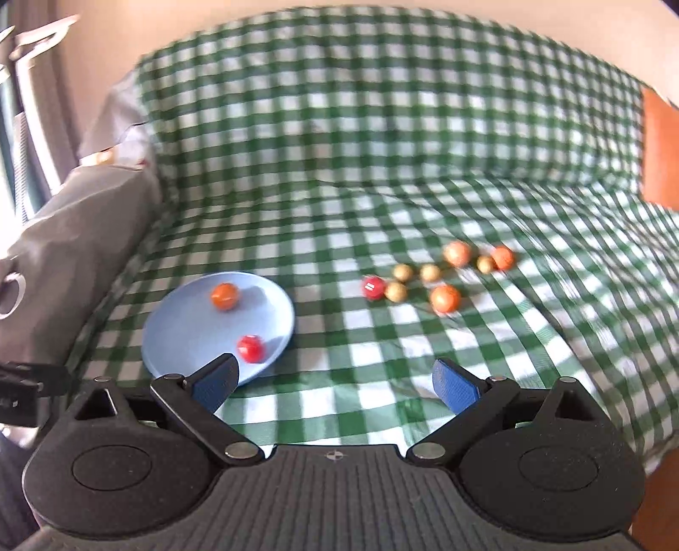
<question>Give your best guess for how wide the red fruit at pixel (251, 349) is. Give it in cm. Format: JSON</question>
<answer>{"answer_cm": 3.2}</answer>
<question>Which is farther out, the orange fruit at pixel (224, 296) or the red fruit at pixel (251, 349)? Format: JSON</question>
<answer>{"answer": "orange fruit"}</answer>
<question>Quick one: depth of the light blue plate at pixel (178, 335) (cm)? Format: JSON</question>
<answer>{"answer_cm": 37.6}</answer>
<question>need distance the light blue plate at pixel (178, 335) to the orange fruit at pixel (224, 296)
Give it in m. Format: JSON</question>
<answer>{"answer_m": 0.082}</answer>
